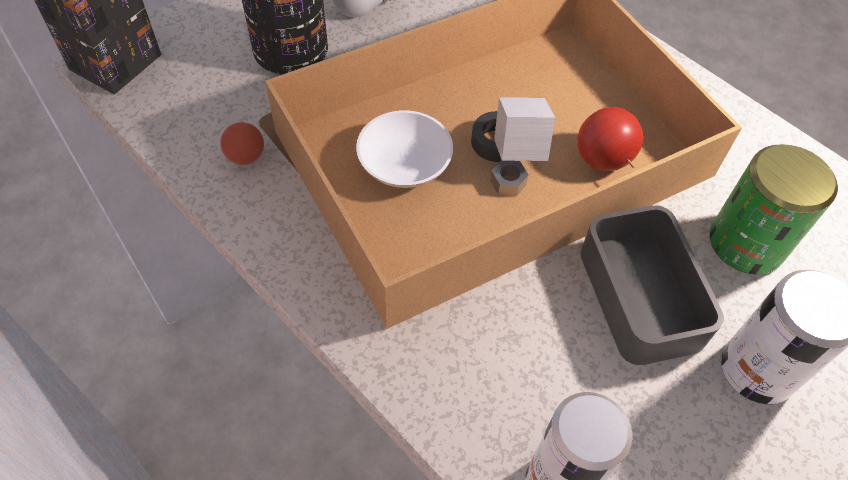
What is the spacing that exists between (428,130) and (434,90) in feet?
0.24

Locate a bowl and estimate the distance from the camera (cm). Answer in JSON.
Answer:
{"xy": [404, 148], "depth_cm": 78.4}

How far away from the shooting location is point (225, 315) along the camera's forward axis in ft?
5.19

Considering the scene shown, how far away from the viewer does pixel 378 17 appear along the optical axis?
0.90m

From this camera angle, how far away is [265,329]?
1.57 meters

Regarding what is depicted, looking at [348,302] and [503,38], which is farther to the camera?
[503,38]

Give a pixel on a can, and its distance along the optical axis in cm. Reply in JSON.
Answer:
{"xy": [788, 337], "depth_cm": 56.4}

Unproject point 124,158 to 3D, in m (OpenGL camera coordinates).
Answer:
(-0.464, 0.126, -1.175)

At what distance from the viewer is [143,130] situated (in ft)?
2.61

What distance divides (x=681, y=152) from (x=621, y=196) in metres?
0.07

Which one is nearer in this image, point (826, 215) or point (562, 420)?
point (562, 420)

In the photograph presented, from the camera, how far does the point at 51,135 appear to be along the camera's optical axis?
6.011ft

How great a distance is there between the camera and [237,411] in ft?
4.82

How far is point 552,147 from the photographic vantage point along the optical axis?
79.5cm

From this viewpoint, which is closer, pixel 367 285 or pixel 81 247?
pixel 367 285

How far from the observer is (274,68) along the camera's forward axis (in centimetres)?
83.3

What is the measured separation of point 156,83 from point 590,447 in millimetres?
611

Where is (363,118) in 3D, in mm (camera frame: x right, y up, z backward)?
(-65, 130, -810)

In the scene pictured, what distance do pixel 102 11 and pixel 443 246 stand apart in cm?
41.2
